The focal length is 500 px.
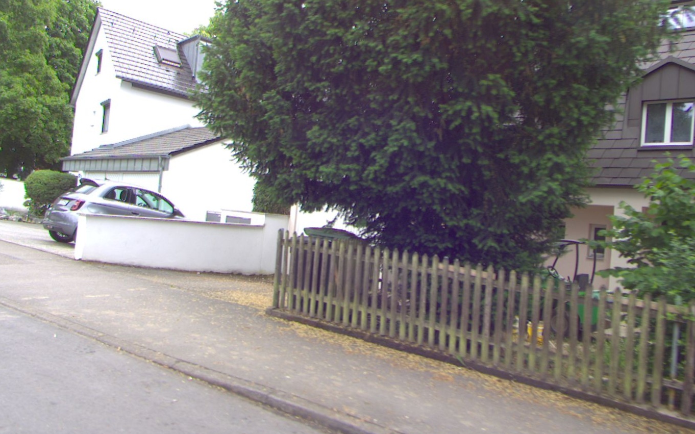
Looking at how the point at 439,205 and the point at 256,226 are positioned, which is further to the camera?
the point at 256,226

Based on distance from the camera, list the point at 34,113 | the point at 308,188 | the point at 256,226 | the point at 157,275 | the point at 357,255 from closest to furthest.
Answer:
the point at 357,255 < the point at 308,188 < the point at 157,275 < the point at 256,226 < the point at 34,113

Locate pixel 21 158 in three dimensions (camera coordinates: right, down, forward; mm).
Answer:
(-30079, -5221, 47265)

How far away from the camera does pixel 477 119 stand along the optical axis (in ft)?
15.5

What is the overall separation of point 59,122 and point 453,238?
28.1 meters

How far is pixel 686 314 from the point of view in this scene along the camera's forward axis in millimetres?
4208

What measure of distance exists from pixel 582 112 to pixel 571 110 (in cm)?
13

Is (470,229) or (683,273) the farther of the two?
(470,229)

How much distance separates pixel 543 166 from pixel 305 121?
9.14 ft

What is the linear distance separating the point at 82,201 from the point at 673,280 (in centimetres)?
1051

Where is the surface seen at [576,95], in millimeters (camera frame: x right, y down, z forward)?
(2187, -1114, 4714)

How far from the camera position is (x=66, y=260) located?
8710mm

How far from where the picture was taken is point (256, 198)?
1482 cm

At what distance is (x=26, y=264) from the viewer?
7889 mm

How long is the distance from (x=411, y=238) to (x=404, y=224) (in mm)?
479

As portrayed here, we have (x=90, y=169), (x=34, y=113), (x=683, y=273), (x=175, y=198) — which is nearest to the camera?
(x=683, y=273)

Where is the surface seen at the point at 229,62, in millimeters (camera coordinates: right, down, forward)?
(-1691, -2137, 7232)

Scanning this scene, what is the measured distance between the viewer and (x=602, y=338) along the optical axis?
1041cm

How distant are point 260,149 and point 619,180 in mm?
9624

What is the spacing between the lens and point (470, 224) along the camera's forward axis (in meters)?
6.60

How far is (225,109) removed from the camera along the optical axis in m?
6.09

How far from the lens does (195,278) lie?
1012 cm

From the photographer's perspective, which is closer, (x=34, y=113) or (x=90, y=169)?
(x=90, y=169)
